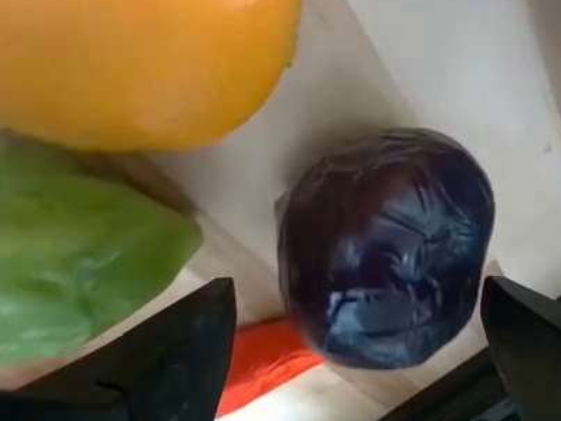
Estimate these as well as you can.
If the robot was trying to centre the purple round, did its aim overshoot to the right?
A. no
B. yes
A. no
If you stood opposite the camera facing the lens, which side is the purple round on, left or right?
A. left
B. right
A. left
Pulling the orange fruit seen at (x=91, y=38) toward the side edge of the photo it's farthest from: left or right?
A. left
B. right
B. right
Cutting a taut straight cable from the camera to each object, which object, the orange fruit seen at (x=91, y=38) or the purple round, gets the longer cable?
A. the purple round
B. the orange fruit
A. the purple round
